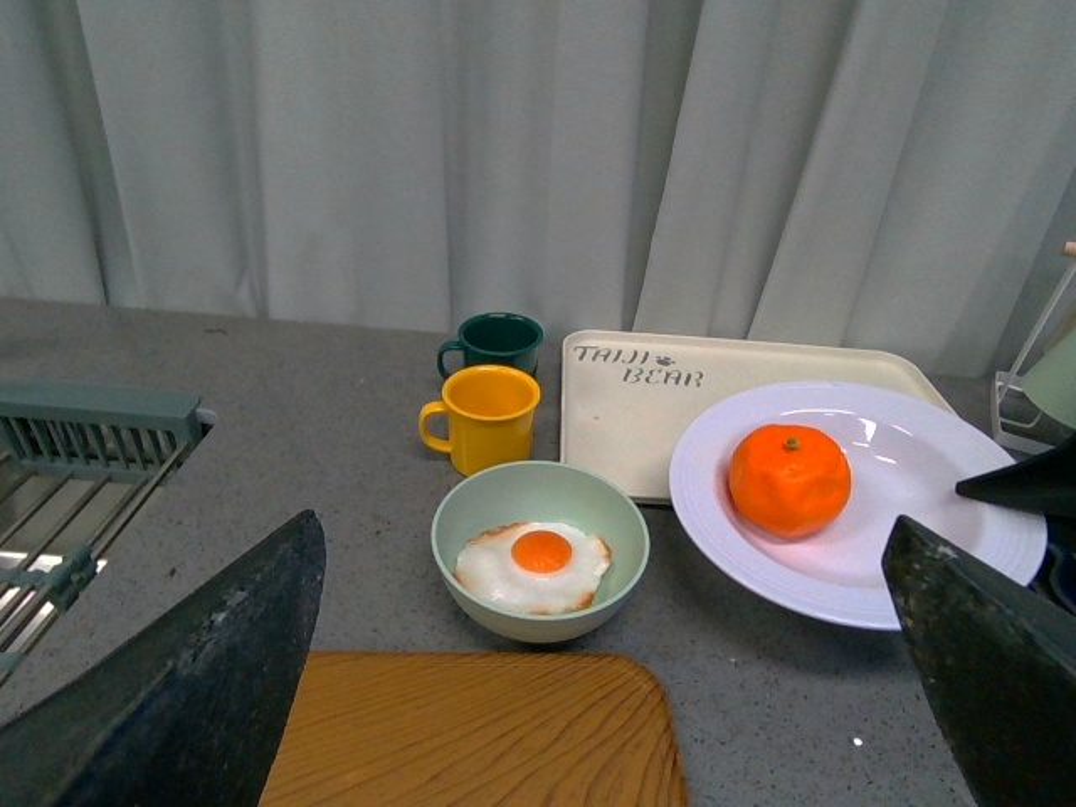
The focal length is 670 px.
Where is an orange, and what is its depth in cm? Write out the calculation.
Location: (791, 474)
Edge pixels: (728, 480), (851, 480)
Size in pixels = 851 − 728 = 123 px
Real size ≈ 7.9 cm
Distance = focal length × real size ÷ size in pixels = 670 × 7.9 ÷ 123 = 43.0 cm
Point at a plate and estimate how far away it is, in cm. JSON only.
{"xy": [910, 449], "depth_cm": 49.3}
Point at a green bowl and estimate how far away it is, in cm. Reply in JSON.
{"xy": [516, 491], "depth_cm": 46.6}
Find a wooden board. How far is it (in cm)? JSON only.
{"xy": [387, 727], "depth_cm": 34.5}
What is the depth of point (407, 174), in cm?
65.0
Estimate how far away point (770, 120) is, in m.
0.608
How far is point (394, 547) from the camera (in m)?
0.472
